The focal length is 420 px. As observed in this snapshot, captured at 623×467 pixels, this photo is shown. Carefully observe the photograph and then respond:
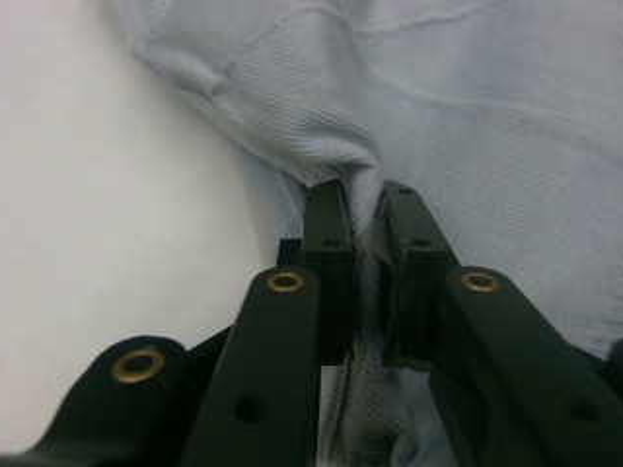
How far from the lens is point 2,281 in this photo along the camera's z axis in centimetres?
12.9

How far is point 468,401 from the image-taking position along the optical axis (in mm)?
70

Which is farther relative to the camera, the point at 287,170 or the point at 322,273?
the point at 287,170

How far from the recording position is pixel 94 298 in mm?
124

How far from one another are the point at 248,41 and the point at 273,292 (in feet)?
0.264

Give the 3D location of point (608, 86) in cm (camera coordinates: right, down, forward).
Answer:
(10.2, -5.0, 13.9)

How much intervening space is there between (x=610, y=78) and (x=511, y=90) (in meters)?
0.038

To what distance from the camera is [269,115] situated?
0.113 m

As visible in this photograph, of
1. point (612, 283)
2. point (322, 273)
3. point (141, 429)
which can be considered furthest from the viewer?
point (612, 283)

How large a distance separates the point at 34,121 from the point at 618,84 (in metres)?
0.206

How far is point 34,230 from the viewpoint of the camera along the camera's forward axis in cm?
13.6

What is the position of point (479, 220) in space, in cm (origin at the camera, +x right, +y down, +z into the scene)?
(4.8, -0.4, 11.8)

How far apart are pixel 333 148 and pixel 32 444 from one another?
10.8 cm

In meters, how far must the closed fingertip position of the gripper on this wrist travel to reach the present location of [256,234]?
0.030

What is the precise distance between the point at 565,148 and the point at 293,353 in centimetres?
11.2

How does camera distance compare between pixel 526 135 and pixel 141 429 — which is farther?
pixel 526 135

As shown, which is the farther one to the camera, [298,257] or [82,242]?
[82,242]

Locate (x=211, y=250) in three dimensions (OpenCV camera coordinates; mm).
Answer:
(-30, 5, 128)

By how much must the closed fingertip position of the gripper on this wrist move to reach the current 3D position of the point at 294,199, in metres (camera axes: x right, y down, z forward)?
(-0.014, -0.005, 0.008)

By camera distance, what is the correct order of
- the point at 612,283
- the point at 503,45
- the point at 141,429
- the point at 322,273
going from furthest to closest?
the point at 503,45 > the point at 612,283 > the point at 322,273 > the point at 141,429

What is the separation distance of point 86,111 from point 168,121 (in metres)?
0.031

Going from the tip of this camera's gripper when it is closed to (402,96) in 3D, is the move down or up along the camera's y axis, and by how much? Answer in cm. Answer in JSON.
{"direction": "up", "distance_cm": 4.2}

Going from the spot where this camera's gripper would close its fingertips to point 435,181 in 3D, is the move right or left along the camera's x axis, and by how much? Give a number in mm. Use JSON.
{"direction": "right", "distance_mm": 28}

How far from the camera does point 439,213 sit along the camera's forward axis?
0.120 m

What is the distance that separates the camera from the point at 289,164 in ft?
0.380

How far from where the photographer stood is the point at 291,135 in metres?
0.109

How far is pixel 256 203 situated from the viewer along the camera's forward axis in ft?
0.397
